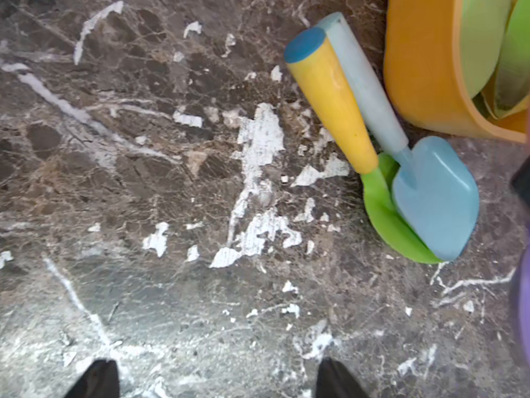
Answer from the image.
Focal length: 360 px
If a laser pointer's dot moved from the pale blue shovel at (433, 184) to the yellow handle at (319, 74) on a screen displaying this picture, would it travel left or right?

Left.

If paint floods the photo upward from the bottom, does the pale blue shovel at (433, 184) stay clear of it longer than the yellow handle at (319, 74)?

No.

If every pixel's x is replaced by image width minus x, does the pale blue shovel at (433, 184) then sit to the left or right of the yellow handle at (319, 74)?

Left.

